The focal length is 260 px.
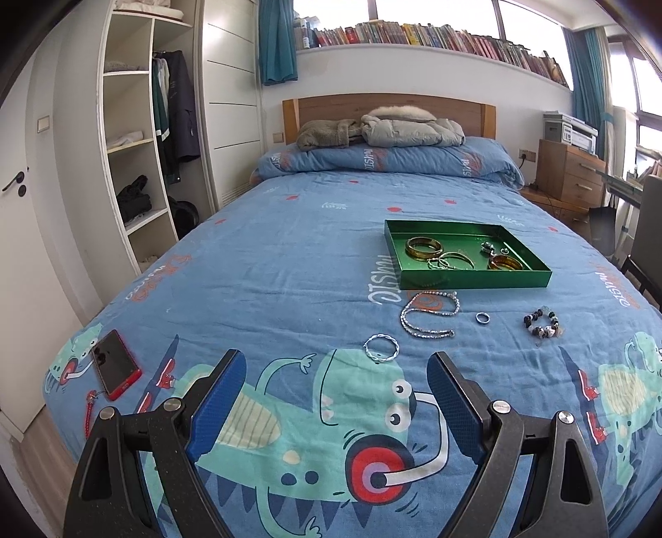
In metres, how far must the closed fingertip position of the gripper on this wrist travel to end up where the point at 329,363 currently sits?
0.160

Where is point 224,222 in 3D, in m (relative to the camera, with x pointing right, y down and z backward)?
(-0.365, -0.194, -0.759)

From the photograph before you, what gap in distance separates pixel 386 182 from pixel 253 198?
0.575 meters

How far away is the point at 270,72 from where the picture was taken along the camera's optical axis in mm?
1341

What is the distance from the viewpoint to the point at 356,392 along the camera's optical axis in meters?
0.247

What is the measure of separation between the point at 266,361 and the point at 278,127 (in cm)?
195.5

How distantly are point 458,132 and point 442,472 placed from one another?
5.193 feet

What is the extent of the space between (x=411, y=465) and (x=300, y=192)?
3.083ft

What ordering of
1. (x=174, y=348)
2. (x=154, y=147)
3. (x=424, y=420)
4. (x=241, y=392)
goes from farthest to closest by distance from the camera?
(x=154, y=147) → (x=174, y=348) → (x=241, y=392) → (x=424, y=420)

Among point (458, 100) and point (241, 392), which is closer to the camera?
point (241, 392)

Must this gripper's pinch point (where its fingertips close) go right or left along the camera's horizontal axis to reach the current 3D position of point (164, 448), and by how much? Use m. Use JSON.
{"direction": "left", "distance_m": 0.049}

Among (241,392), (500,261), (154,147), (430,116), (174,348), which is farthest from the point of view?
(430,116)

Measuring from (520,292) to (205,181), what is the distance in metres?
1.565

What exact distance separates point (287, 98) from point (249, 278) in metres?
1.797

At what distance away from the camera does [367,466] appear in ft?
0.600

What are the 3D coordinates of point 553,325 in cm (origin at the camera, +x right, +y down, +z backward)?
(32.2, 6.5, -27.2)

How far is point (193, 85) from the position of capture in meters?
0.940

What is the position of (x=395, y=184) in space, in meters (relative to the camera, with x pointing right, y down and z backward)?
(0.249, -0.412, -1.007)

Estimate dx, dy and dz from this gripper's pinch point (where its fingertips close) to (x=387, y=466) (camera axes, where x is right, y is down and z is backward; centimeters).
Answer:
(4.6, 13.0, -5.0)

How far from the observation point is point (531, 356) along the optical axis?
246 millimetres

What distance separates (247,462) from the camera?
0.613 feet

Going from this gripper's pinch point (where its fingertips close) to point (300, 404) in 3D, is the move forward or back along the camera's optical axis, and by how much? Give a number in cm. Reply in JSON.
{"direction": "forward", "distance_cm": 11.0}

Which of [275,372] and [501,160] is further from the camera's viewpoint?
[501,160]

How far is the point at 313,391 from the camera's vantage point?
0.252 metres

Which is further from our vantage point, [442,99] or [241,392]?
[442,99]

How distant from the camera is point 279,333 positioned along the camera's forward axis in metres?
0.324

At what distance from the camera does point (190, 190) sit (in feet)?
4.334
